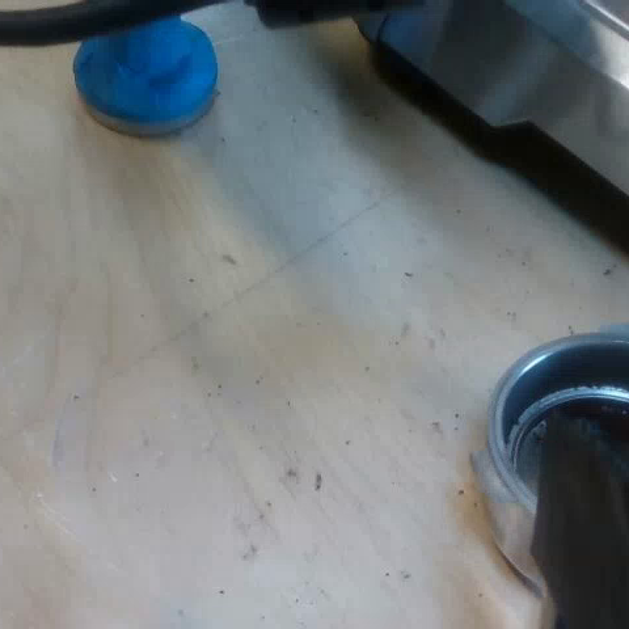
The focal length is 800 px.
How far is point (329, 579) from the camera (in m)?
0.201
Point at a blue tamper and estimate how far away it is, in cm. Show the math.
Location: (144, 71)
Endpoints: (84, 100), (216, 62)
Apparent size = √((216 - 84)² + (100 - 62)²) = 137 px
Actual size ≈ 4.8 cm
Distance = focal length · actual size / apparent size = 800 · 4.8 / 137 = 28.0 cm
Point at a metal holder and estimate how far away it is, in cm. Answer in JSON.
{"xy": [547, 379], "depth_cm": 20.8}
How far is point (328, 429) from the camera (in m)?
0.223
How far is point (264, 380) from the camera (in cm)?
23.1
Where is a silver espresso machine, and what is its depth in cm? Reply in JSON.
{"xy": [547, 64], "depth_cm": 24.1}
